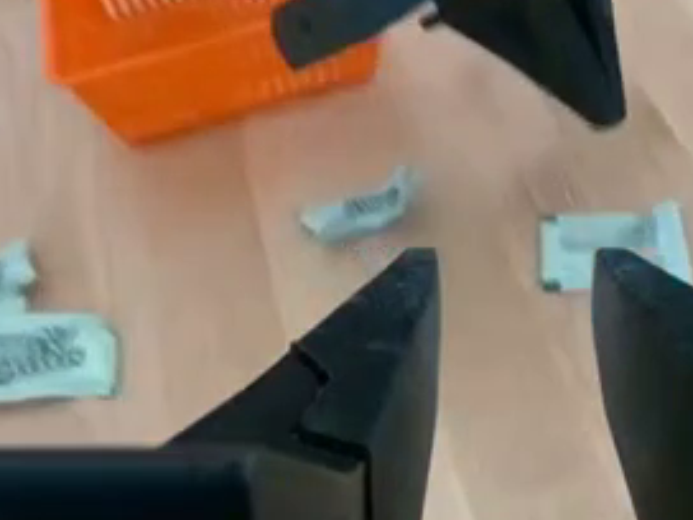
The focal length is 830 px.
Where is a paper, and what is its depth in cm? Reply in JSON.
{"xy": [357, 215], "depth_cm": 34.5}
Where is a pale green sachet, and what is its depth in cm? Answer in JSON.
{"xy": [47, 353], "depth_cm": 30.8}
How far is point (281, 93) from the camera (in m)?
0.389
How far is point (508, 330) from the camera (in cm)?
31.6
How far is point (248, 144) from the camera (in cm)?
38.1
